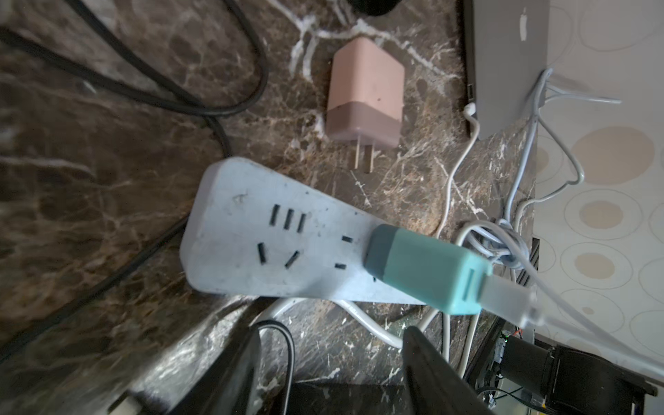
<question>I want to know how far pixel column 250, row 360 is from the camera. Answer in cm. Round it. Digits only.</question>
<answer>8</answer>
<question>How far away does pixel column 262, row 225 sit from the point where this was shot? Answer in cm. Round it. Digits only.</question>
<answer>9</answer>
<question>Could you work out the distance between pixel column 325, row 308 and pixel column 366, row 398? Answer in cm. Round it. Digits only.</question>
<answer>10</answer>
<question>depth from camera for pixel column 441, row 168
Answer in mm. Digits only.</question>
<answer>228</answer>
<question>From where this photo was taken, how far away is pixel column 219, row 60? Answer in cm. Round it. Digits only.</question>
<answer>10</answer>
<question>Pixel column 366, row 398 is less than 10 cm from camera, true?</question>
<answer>No</answer>
